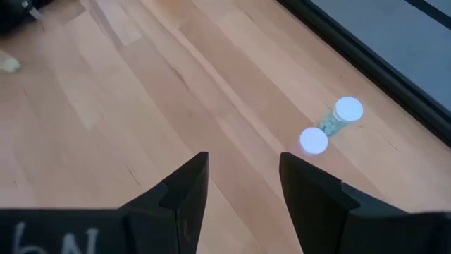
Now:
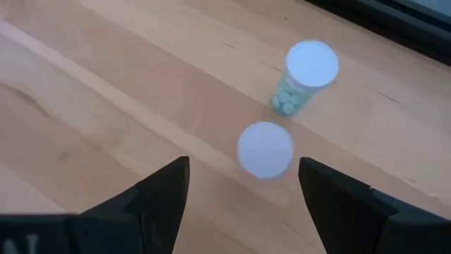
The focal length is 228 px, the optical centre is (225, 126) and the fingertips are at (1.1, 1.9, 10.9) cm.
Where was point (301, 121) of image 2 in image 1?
[333, 141]
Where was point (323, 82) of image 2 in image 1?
[352, 119]
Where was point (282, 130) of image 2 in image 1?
[326, 137]
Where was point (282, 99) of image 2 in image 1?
[326, 124]
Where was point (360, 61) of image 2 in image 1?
[382, 119]
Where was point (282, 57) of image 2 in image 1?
[334, 101]
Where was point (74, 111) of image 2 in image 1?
[202, 91]
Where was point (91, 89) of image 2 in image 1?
[215, 82]
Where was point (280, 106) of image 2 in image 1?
[323, 128]
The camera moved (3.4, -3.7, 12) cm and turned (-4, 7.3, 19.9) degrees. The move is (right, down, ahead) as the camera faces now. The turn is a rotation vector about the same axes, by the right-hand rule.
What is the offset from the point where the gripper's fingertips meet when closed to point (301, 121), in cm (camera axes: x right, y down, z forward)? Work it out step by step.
Match in image 1: (333, 141)
Lens distortion: small
Corrected for the turn = (333, 141) rotated by (4, -7.3, -19.9) degrees = (296, 94)
Shift in y = 94 - 121 = -27 px
Pixels from centre = 94 - 126 = -32 px
Depth = (focal length * move down - pixels from centre * move ahead) / shift = (228 * (-3.7) - (-32) * 12) / (-27) = (-843.6 - (-384)) / (-27) = -459.6 / (-27) = 17.0 cm
Right of the camera = (x - centre x) * depth / focal length = (301 - 225) * 17.0 / 228 = 5.7 cm
Down from the camera = (y - centre y) * depth / focal length = (121 - 126) * 17.0 / 228 = -0.4 cm
From the fingertips = (right, down, depth) - fingertips = (5.7, -0.4, 17.0) - (1.1, 1.9, 10.9) = (4.6, -2.3, 6.1) cm
Would closing now pinch that exact spot? no
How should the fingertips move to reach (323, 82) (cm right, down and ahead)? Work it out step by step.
Match in image 1: (352, 119)
Lens distortion: small, but there's too little parallax to triangulate reliably
Depth ≈ 11.4 cm
Right of the camera = (x - centre x) * depth / focal length = (323 - 225) * 11.4 / 228 = 4.9 cm
Down from the camera = (y - centre y) * depth / focal length = (82 - 126) * 11.4 / 228 = -2.2 cm
From the fingertips = (right, down, depth) - fingertips = (4.9, -2.2, 11.4) - (1.1, 1.9, 10.9) = (3.8, -4.1, 0.5) cm
Would closing now pinch that exact spot? no
